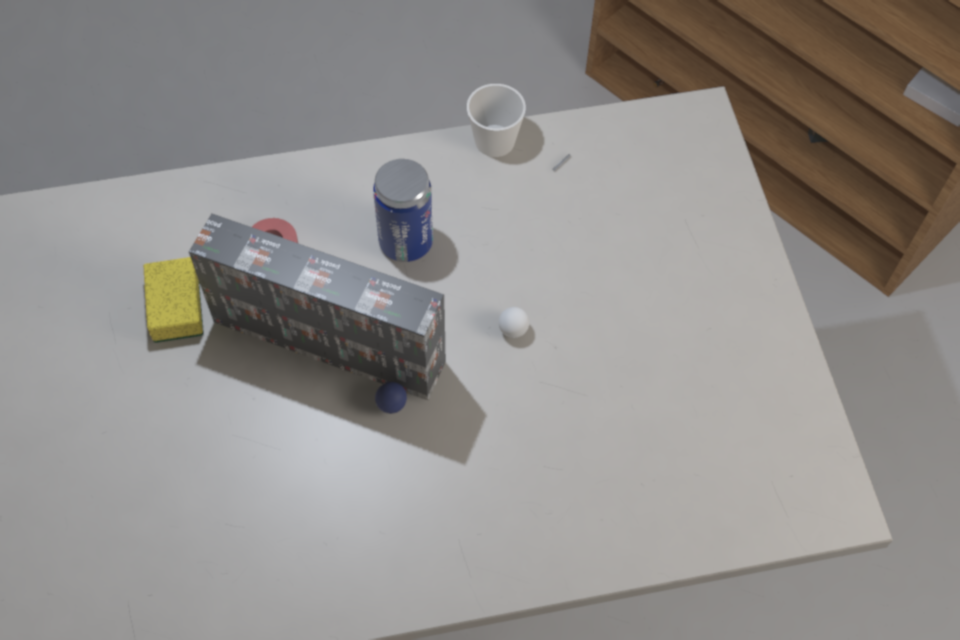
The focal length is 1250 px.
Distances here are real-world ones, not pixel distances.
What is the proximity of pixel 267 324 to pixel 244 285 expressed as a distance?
8.7cm

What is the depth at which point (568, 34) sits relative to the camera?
304.6cm

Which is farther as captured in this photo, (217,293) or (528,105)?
(528,105)

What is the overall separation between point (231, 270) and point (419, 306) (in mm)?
230

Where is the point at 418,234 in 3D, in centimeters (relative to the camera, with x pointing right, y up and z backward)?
(-8.0, 11.1, -162.9)

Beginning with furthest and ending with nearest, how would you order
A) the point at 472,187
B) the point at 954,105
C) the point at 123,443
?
the point at 954,105
the point at 472,187
the point at 123,443

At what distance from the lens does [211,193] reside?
1735 mm

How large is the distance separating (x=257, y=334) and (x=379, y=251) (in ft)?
0.67

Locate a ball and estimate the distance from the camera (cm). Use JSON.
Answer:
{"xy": [513, 322], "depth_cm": 160.0}

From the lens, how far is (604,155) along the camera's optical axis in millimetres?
1775

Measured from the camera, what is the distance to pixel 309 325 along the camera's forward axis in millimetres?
1529

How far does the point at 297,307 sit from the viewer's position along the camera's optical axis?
59.02 inches

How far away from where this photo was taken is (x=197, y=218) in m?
1.71

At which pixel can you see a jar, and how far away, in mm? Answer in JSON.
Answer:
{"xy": [403, 210], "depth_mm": 1575}

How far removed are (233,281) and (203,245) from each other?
0.06m

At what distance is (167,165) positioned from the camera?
2842 millimetres

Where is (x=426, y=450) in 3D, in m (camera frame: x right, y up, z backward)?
(-0.066, -0.162, -1.553)

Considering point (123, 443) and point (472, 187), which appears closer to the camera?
point (123, 443)

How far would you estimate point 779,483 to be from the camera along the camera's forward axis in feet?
5.05
